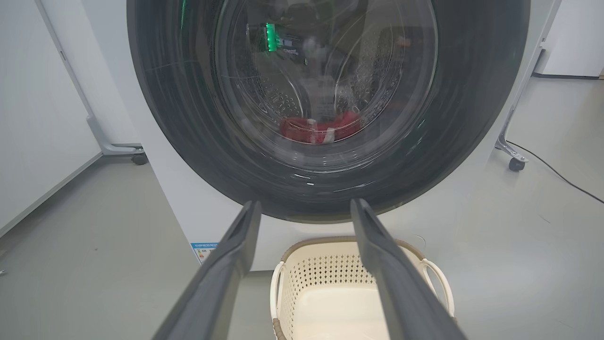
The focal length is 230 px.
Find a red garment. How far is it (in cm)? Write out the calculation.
Pixel: (300, 129)
Endpoints: (281, 133), (360, 125)
Size in the image = √((360 - 281)² + (133 - 125)²) = 79 px
Real size ≈ 14.2 cm
Distance = focal length × real size / size in the image = 230 × 14.2 / 79 = 41.3 cm
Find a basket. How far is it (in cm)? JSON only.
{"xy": [326, 305], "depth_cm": 47.3}
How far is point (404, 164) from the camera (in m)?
0.34
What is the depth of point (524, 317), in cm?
44.1
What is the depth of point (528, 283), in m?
0.50
